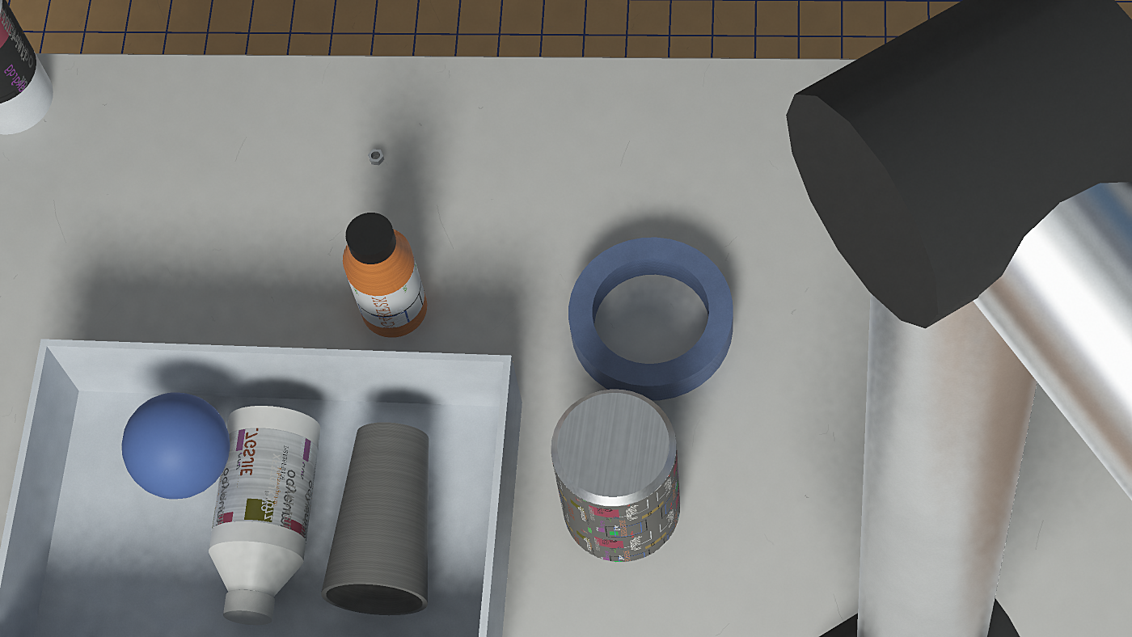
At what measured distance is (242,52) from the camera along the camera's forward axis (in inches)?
89.71

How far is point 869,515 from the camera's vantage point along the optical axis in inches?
34.94

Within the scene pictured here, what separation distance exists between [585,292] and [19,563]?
0.395m

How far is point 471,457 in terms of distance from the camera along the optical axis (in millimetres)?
1337

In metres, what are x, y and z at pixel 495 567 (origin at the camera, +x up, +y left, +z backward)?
(-0.149, 0.042, -1.242)

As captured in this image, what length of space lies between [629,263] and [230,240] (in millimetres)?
278

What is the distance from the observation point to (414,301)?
1.354m

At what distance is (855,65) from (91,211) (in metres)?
0.898

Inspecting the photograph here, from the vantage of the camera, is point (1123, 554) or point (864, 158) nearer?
point (864, 158)

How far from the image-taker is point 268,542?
4.144 ft

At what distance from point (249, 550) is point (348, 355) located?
13.5 cm

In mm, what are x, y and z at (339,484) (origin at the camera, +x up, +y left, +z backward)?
(-107, 146, -1336)

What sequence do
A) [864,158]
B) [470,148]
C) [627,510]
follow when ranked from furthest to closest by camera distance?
[470,148] > [627,510] > [864,158]

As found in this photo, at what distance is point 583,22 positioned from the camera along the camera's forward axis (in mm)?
2264

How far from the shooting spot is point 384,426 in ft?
4.234

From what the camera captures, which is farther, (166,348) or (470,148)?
(470,148)

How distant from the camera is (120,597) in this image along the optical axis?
1.314m

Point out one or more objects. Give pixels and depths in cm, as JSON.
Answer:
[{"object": "bottle", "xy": [383, 276], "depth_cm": 130.9}, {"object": "ball", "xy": [175, 445], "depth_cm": 125.2}]
